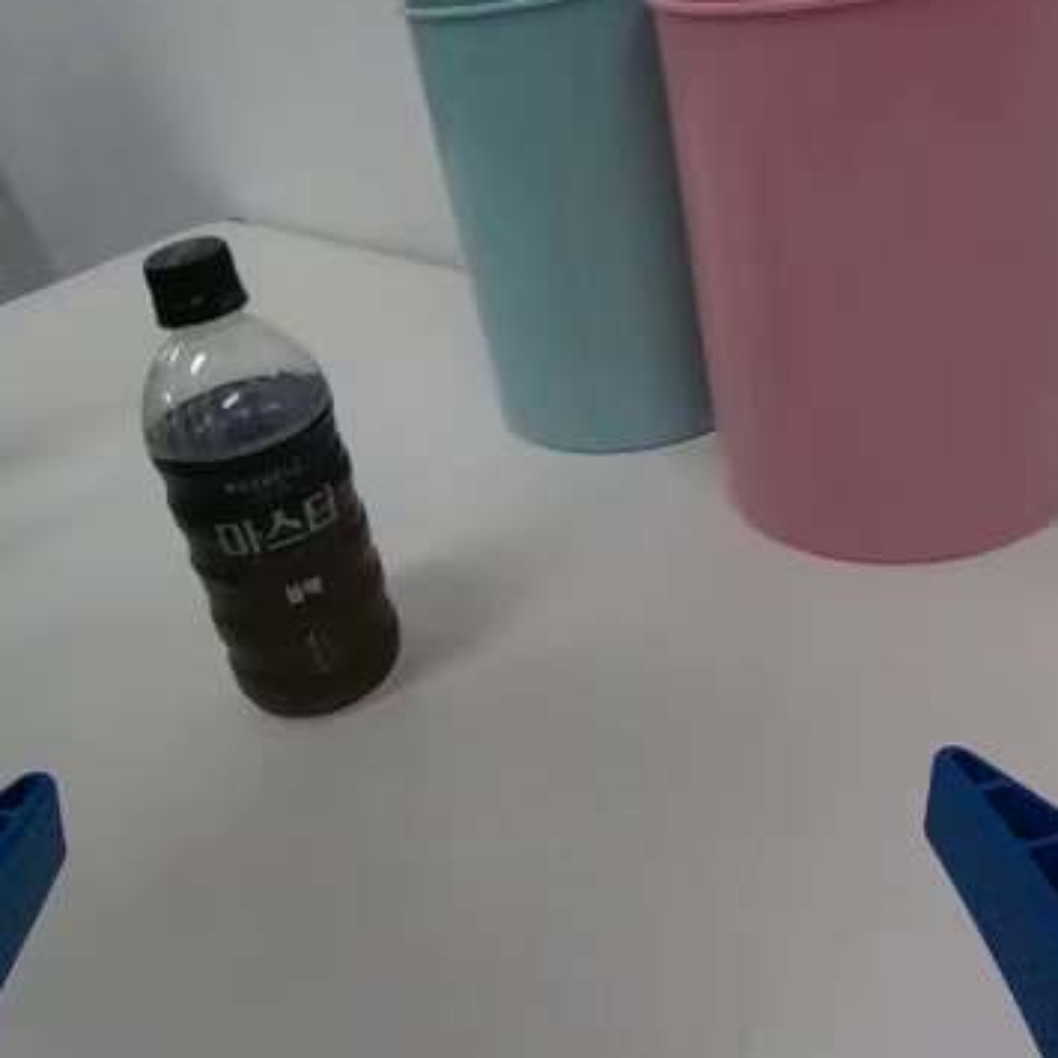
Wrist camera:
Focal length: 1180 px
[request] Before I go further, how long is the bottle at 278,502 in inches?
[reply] 7.3 inches.
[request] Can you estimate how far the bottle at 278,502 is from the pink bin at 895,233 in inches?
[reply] 9.2 inches.
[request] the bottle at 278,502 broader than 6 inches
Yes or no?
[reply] No.
